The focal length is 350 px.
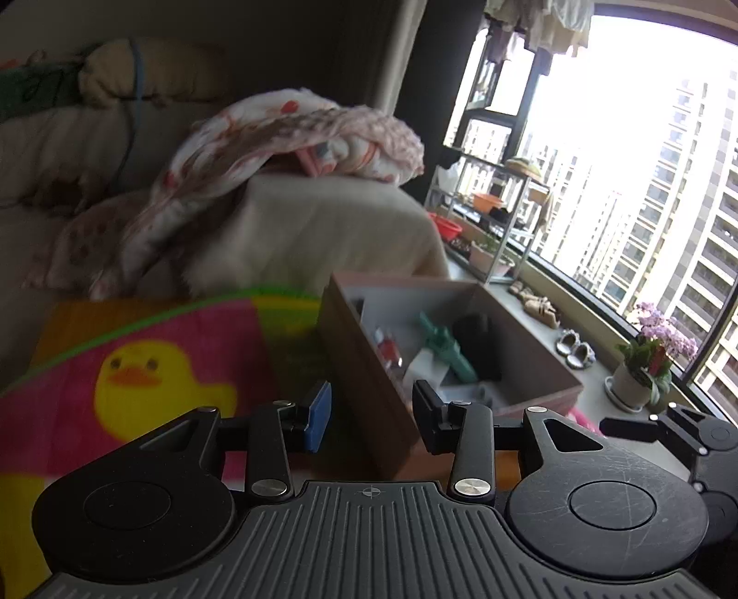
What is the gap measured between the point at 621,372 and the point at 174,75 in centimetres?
217.5

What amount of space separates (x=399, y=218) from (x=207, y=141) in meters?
0.28

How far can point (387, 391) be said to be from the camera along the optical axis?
233 millimetres

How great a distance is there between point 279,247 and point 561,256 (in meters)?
2.41

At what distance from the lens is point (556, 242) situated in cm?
225.7

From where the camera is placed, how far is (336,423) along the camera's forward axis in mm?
269

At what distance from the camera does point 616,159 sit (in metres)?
1.75

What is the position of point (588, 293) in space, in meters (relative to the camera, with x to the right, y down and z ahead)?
(1.424, -0.069, 1.926)

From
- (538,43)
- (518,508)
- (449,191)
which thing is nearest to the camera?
(518,508)

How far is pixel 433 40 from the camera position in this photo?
0.78 metres

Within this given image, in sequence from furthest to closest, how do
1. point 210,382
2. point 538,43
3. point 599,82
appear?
point 599,82, point 538,43, point 210,382

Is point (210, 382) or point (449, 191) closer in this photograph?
point (210, 382)

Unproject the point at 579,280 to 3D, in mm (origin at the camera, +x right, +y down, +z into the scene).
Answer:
(1476, -165, 2112)

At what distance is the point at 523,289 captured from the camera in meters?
2.21

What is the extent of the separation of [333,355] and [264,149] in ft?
0.79

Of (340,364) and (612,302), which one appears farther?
(612,302)

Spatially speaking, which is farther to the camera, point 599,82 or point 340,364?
point 599,82

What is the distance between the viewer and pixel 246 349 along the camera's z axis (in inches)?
12.37

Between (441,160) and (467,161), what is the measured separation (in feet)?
0.68

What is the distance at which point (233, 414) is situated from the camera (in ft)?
0.81

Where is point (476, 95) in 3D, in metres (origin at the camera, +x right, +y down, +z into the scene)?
(0.944, -1.860, 2.561)

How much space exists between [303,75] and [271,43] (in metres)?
0.16

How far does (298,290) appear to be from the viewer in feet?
1.42
